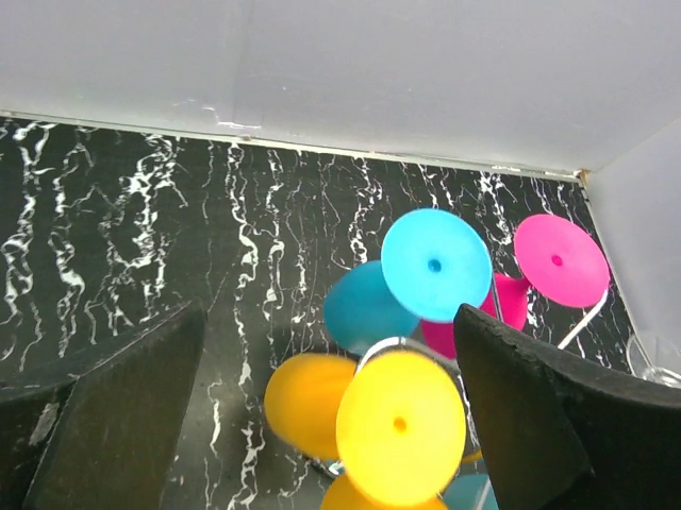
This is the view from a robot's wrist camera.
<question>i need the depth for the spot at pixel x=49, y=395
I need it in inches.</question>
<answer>2.8 in</answer>
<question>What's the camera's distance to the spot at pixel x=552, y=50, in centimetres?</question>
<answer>60.1 cm</answer>
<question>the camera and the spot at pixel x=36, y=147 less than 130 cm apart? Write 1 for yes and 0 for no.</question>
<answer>1</answer>
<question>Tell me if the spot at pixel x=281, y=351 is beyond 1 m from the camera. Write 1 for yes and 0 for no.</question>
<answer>0</answer>
